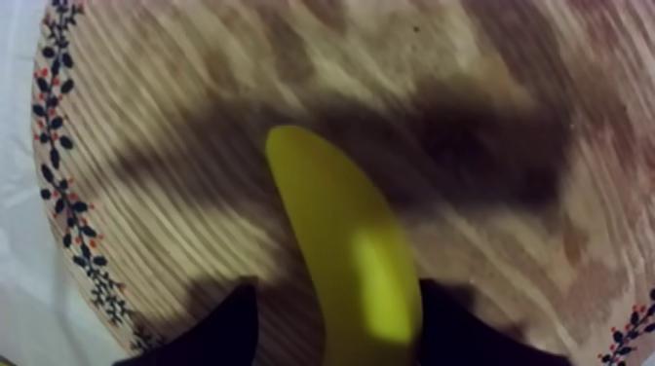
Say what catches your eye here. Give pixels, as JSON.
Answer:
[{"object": "banana", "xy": [341, 235]}]

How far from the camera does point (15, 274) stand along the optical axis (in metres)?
0.190

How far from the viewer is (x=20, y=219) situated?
17.4cm

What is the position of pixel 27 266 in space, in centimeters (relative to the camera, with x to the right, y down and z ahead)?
(-19.5, 5.2, 18.4)

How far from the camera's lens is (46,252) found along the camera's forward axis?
0.582 feet

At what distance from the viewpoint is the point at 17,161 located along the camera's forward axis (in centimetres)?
16.3

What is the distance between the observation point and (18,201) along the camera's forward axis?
0.171 metres

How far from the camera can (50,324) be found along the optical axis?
0.645 ft

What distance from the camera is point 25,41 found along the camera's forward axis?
140 mm

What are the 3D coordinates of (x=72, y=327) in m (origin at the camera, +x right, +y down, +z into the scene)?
(-0.167, 0.093, 0.193)

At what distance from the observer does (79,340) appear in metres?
0.195
